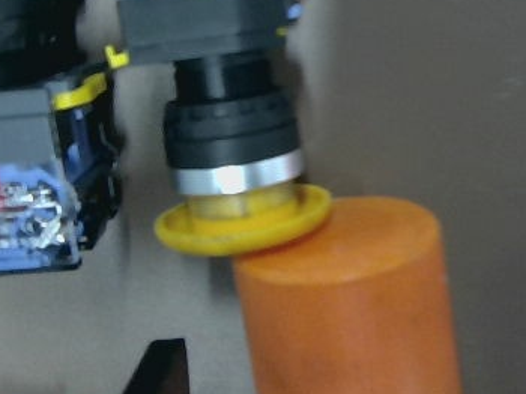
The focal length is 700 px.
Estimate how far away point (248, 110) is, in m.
0.14
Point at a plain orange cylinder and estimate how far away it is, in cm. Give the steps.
Pixel: (347, 319)
Endpoints: (250, 347), (451, 322)
Size in pixels = sqrt((451 - 250)**2 + (347 - 322)**2) = 203 px
Actual size ~ 4.4 cm
Depth = focal length * actual size / size in pixels = 700 * 4.4 / 203 = 15.2 cm
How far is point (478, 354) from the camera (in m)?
0.18
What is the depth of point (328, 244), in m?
0.15
